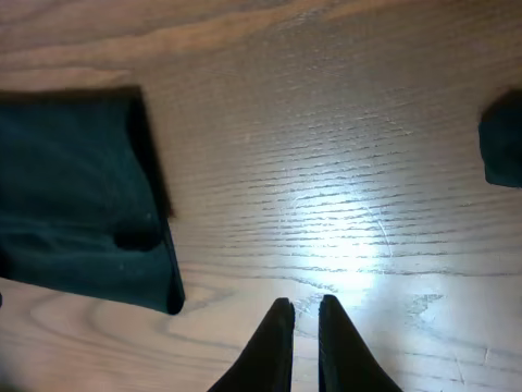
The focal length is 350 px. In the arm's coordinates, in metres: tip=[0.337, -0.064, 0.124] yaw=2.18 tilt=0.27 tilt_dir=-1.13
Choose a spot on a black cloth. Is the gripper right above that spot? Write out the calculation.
Black cloth: pixel (65, 208)
Spot straight below the gripper: (365, 171)
Offset right in the image: about -0.244 m
Offset up in the image: about -0.053 m
Image right, in the arm's axes = (cos(yaw), sin(yaw)) = (cos(2.18), sin(2.18)) = (-0.572, 0.820)
Image up, in the arm's axes = (-sin(yaw), cos(yaw)) = (-0.820, -0.572)
Move = offset right * image right + offset up * image up = -0.244 * (-0.572, 0.820) + (-0.053) * (-0.820, -0.572) = (0.183, -0.170) m
Target = tip + move = (0.337, -0.064) + (0.183, -0.170) = (0.520, -0.234) m
Length of the move = sqrt(0.183^2 + (-0.170)^2) = 0.250 m
Lined up (within 0.02 m)? 0.250 >= 0.02, so no
